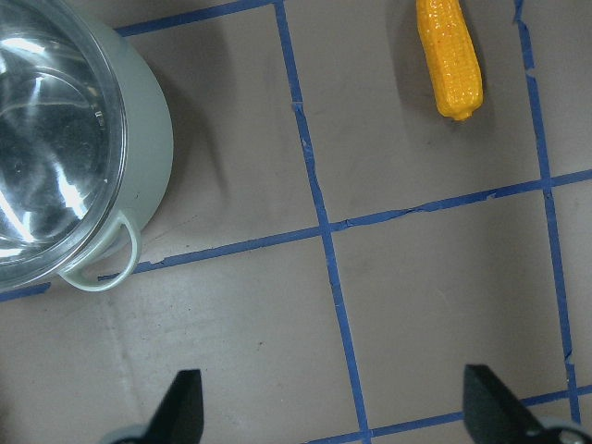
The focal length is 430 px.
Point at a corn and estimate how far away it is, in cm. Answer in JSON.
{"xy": [448, 57], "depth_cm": 39.4}
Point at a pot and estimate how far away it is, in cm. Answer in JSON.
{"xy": [153, 138], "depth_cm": 34.0}
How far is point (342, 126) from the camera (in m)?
0.439
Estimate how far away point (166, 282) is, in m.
0.459
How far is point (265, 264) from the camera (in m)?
0.456
